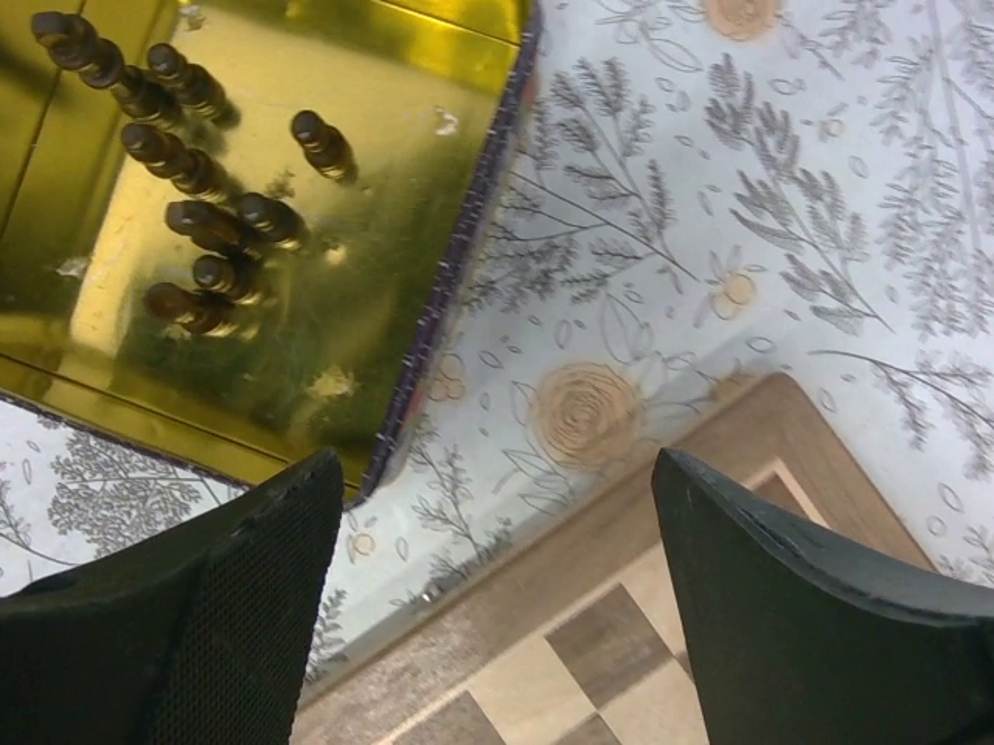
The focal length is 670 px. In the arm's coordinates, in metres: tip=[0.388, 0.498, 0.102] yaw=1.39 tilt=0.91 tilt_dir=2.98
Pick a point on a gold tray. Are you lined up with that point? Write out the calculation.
Gold tray: pixel (14, 247)
Where the gripper would land if it went straight down: (511, 439)
Error right in the picture ≈ -0.179 m
Error up in the picture ≈ 0.070 m
Picture right, in the arm's axes = (cos(yaw), sin(yaw)) = (cos(1.39), sin(1.39)) = (0.180, 0.984)
Picture up, in the arm's axes = (-sin(yaw), cos(yaw)) = (-0.984, 0.180)
Move = error right × picture right + error up × picture up = -0.179 × (0.180, 0.984) + 0.070 × (-0.984, 0.180) = (-0.101, -0.164) m
Goal = tip + move = (0.388, 0.498) + (-0.101, -0.164) = (0.287, 0.334) m
Length of the move = √((-0.101)² + (-0.164)²) = 0.193 m
Lined up (within 0.02 m)? 0.193 ≥ 0.02, so no
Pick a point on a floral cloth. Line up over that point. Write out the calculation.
Floral cloth: pixel (828, 197)
Where the gripper would land if it went straight down: (511, 439)
Error right in the picture ≈ 0.114 m
Error up in the picture ≈ 0.085 m
Picture right, in the arm's axes = (cos(yaw), sin(yaw)) = (cos(1.39), sin(1.39)) = (0.180, 0.984)
Picture up, in the arm's axes = (-sin(yaw), cos(yaw)) = (-0.984, 0.180)
Move = error right × picture right + error up × picture up = 0.114 × (0.180, 0.984) + 0.085 × (-0.984, 0.180) = (-0.063, 0.127) m
Goal = tip + move = (0.388, 0.498) + (-0.063, 0.127) = (0.325, 0.625) m
Length of the move = √((-0.063)² + 0.127²) = 0.142 m
Lined up to begin with (within 0.02 m)? 0.142 ≥ 0.02, so no
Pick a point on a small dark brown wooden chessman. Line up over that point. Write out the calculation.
Small dark brown wooden chessman: pixel (320, 140)
Where the gripper would land if it went straight down: (511, 439)
Error right in the picture ≈ -0.062 m
Error up in the picture ≈ 0.099 m
Picture right, in the arm's axes = (cos(yaw), sin(yaw)) = (cos(1.39), sin(1.39)) = (0.180, 0.984)
Picture up, in the arm's axes = (-sin(yaw), cos(yaw)) = (-0.984, 0.180)
Move = error right × picture right + error up × picture up = -0.062 × (0.180, 0.984) + 0.099 × (-0.984, 0.180) = (-0.109, -0.043) m
Goal = tip + move = (0.388, 0.498) + (-0.109, -0.043) = (0.279, 0.455) m
Length of the move = √((-0.109)² + (-0.043)²) = 0.117 m
Lined up to begin with (within 0.02 m)? 0.117 ≥ 0.02, so no
